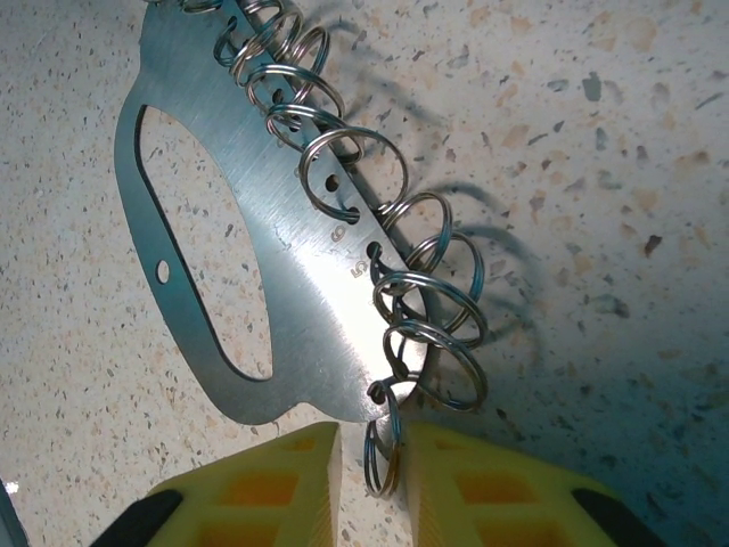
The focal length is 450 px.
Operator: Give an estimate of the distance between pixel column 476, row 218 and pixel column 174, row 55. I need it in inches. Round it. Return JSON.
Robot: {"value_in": 5}
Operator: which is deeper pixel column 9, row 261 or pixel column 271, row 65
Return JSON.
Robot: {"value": "pixel column 9, row 261"}
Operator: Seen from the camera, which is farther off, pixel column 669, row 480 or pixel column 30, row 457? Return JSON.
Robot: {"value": "pixel column 30, row 457"}
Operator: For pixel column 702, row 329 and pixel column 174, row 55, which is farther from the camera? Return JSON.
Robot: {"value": "pixel column 174, row 55"}
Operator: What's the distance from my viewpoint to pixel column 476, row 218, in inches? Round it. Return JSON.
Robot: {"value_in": 4}
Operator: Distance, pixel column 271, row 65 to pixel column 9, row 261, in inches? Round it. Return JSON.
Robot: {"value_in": 7}
